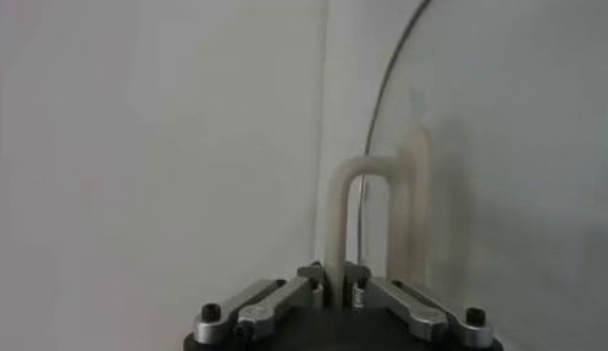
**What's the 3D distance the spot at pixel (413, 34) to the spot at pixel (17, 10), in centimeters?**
44.4

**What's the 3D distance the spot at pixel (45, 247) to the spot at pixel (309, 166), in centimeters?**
33.0

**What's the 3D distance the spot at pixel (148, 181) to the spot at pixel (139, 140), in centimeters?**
5.1

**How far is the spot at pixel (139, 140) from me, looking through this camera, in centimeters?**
48.6

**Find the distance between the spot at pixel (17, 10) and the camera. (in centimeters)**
45.0

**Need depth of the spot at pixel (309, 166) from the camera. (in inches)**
20.6

